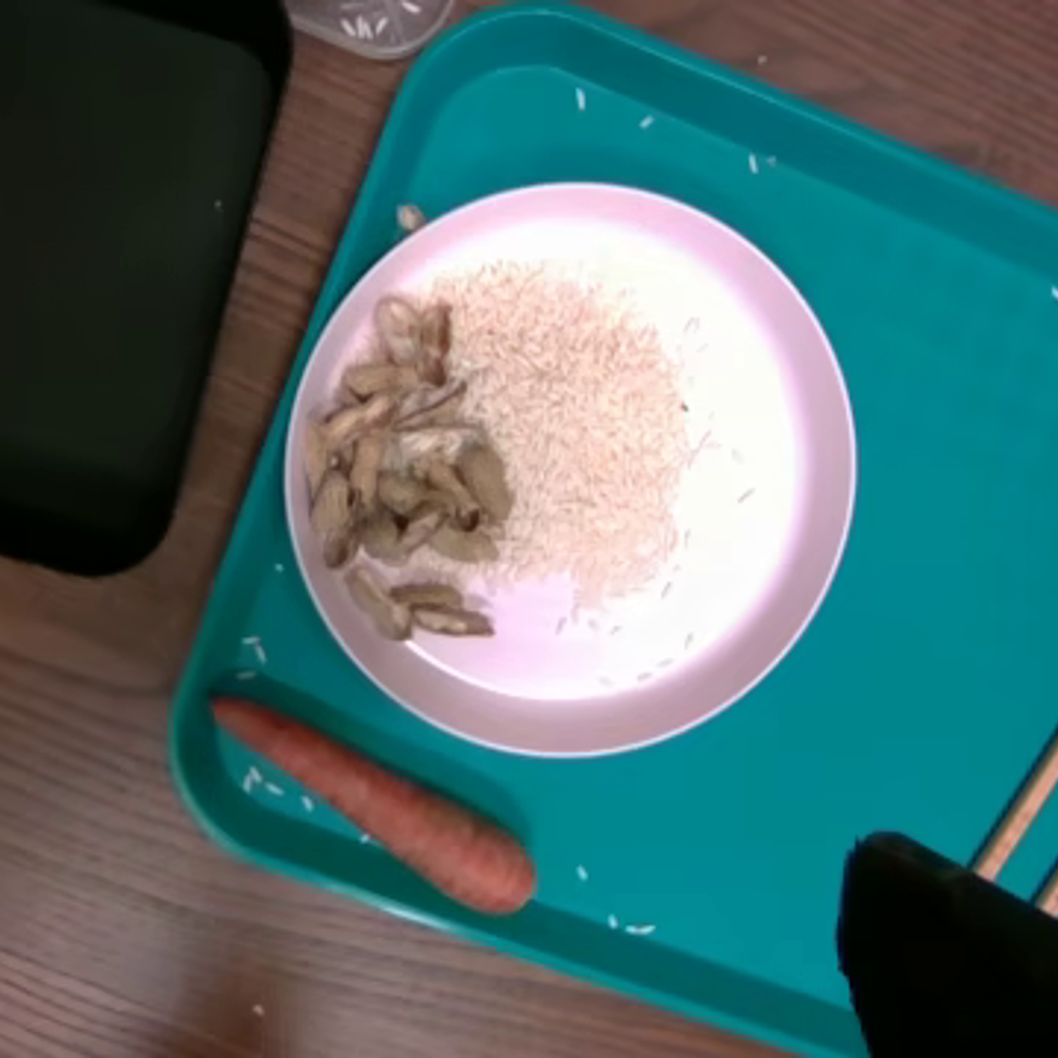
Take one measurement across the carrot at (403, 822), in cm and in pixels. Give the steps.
Actual span ≈ 12.3 cm
Edge pixels: (216, 715), (530, 894)
Span in pixels = √((530 − 216)² + (894 − 715)²) = 361 px
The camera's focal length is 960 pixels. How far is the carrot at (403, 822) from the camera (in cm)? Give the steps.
Depth = focal length × actual span / span in pixels = 960 × 12.3 / 361 = 32.7 cm
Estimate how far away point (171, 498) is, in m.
0.327
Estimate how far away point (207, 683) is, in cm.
32.6
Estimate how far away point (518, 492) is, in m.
0.320
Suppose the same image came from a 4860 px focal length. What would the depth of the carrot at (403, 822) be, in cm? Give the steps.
Depth = focal length × actual span / span in pixels = 4860 × 12.3 / 361 = 165.6 cm
